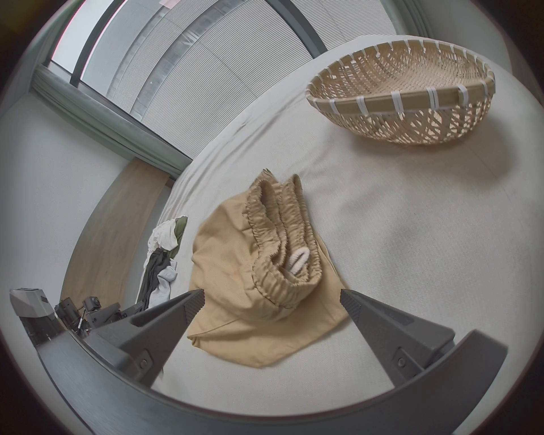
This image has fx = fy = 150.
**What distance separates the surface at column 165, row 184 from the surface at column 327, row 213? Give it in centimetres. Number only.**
149.5

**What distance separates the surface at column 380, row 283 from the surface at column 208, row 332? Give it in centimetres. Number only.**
20.3

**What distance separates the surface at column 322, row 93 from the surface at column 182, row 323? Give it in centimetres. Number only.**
32.3

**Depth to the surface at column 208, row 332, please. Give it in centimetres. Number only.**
15.1

